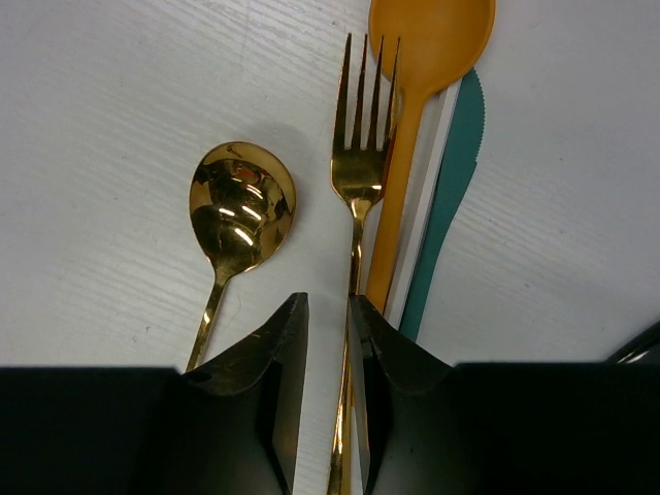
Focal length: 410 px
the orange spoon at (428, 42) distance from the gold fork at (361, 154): 44 mm
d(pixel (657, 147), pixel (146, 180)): 199 mm
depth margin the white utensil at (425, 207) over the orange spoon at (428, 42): 22 mm
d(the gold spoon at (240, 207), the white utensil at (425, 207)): 71 mm
